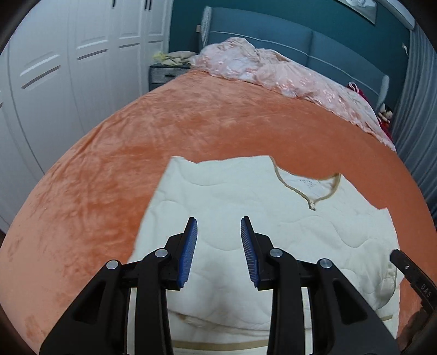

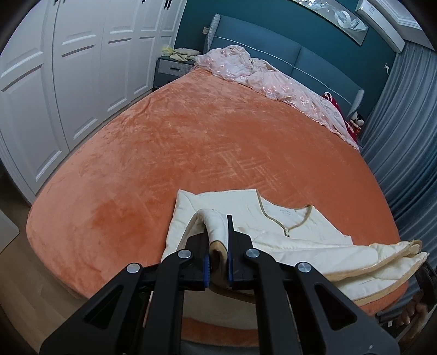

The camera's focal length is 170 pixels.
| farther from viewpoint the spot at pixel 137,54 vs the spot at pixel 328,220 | The spot at pixel 137,54 |
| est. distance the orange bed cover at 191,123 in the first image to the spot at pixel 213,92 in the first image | 13.0 inches |
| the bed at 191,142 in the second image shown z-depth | 20.2 inches |
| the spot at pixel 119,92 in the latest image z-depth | 43.8 inches |
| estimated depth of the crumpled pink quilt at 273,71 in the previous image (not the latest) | 34.1 inches |
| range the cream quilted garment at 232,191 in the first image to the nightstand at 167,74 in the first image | 58.4 inches |
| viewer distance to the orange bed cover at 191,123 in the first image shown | 17.5 inches |
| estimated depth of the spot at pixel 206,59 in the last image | 47.5 inches |
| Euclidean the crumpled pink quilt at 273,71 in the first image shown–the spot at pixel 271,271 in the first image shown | 44.2 inches |
